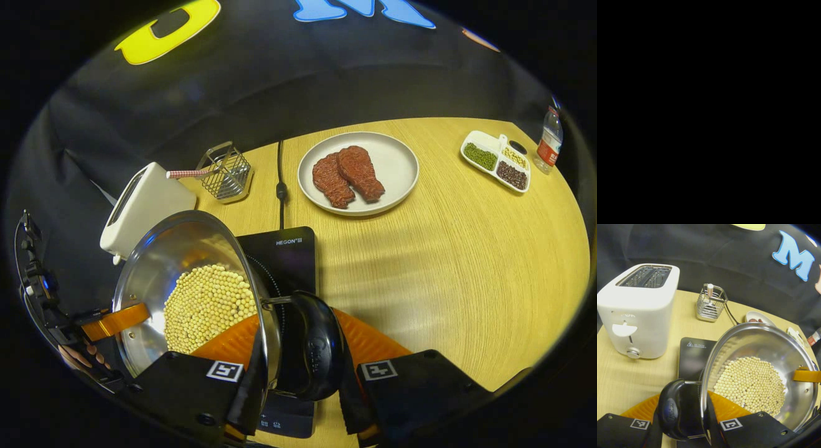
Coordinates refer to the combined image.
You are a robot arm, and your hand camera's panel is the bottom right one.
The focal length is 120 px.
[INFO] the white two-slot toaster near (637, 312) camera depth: 128 millimetres.
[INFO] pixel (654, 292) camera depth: 146 millimetres.
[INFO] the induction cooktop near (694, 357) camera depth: 235 millimetres.
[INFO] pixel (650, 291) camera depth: 144 millimetres.
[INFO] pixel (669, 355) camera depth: 273 millimetres.
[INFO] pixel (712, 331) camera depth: 383 millimetres.
